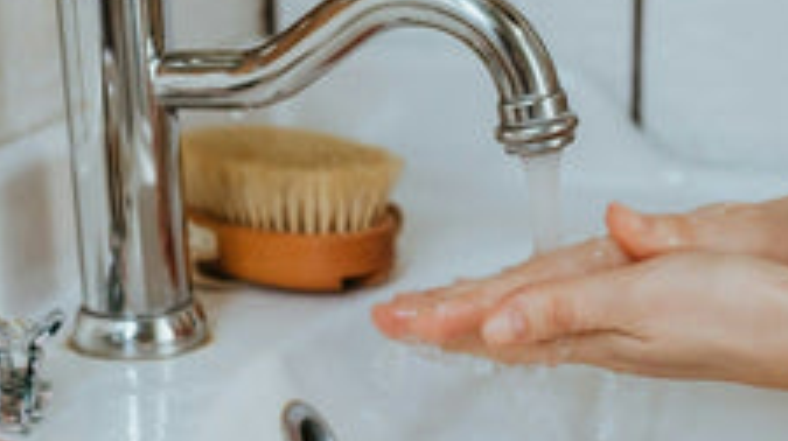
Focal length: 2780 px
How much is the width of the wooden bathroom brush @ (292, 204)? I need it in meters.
approx. 0.071 m
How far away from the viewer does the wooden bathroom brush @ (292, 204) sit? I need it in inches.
approx. 48.5 in
